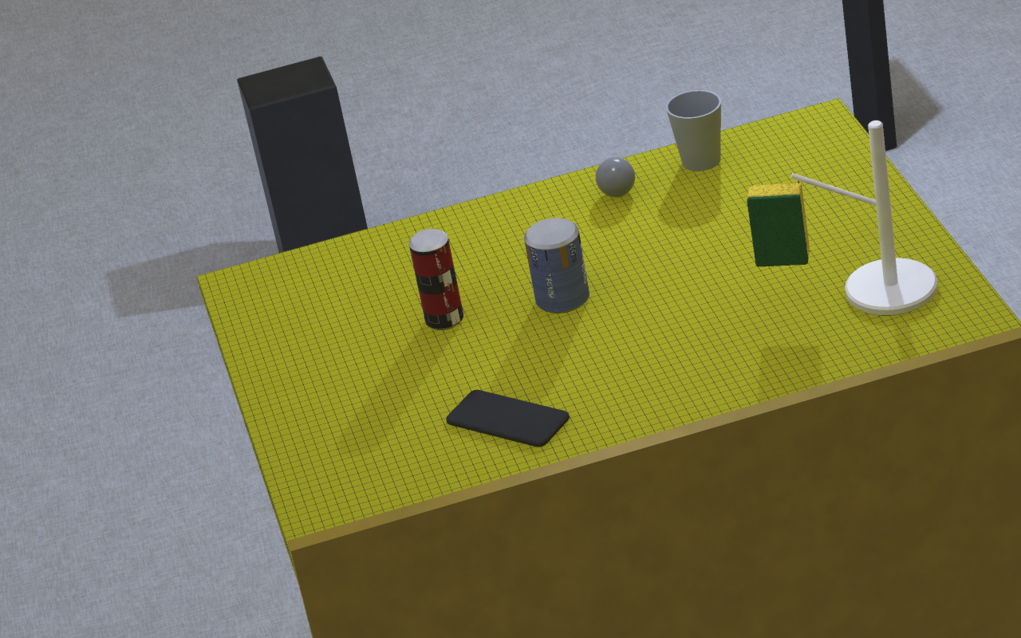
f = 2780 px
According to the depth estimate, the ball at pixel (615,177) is 393cm from the camera.
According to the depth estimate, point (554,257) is 369cm from the camera.
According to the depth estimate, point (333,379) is 370cm from the camera.
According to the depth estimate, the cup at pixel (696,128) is 394cm from the camera.
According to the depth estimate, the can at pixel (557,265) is 370cm from the camera.
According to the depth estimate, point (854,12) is 532cm from the camera.
